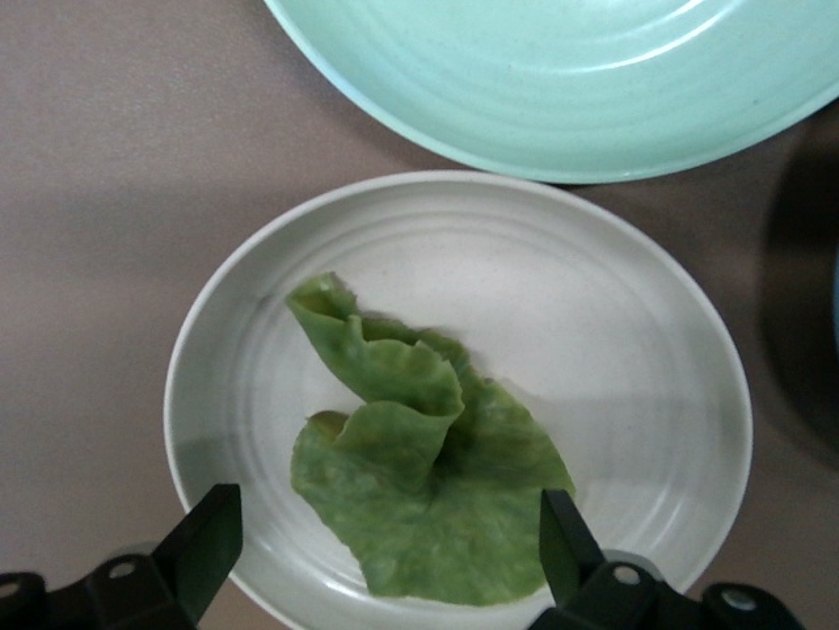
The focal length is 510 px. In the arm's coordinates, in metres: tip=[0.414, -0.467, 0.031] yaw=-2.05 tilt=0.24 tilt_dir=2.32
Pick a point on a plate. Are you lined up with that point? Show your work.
Plate: pixel (569, 307)
Spot straight below the gripper: (399, 478)
Error right in the image ≈ 0.058 m
Error up in the image ≈ 0.059 m
Image right, in the arm's axes = (cos(yaw), sin(yaw)) = (cos(-2.05), sin(-2.05)) = (-0.461, -0.887)
Image up, in the arm's axes = (-sin(yaw), cos(yaw)) = (0.887, -0.461)
Move = error right * image right + error up * image up = 0.058 * (-0.461, -0.887) + 0.059 * (0.887, -0.461) = (0.026, -0.079) m
Goal = tip + move = (0.414, -0.467) + (0.026, -0.079) = (0.440, -0.546) m
Length of the move = sqrt(0.026^2 + (-0.079)^2) = 0.083 m
Lined up (within 0.02 m)? 0.083 >= 0.02, so no
